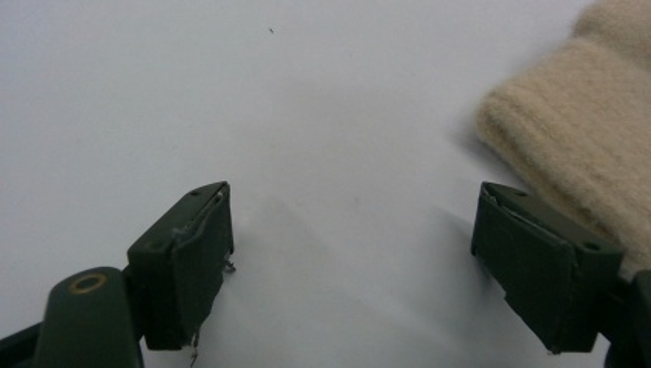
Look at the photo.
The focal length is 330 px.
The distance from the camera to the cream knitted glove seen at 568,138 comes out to 10 cm.
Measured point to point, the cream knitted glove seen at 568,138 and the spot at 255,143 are 10 cm apart.
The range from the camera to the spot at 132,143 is 13 cm.
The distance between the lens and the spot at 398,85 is 14 cm.
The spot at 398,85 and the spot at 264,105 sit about 6 cm from each other.
